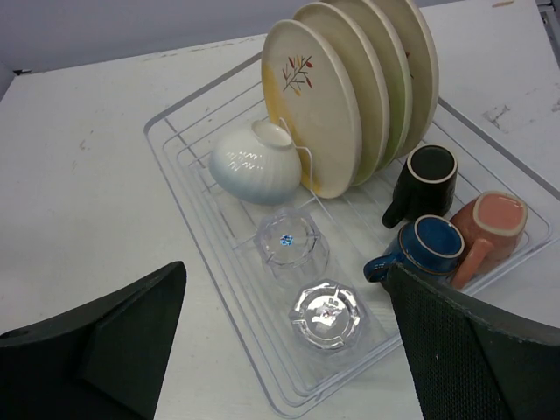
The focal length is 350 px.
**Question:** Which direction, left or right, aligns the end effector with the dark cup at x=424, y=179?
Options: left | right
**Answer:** right

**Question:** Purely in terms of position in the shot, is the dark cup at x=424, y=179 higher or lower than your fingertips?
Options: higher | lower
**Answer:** higher

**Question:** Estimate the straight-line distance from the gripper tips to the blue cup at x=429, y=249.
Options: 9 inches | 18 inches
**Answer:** 9 inches

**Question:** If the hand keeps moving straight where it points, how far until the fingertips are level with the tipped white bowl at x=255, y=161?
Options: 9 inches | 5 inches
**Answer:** 9 inches

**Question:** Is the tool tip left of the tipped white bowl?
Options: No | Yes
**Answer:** No

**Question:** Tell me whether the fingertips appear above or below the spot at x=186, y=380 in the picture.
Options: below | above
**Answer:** above

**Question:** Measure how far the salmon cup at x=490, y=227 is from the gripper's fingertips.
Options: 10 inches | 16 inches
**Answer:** 10 inches

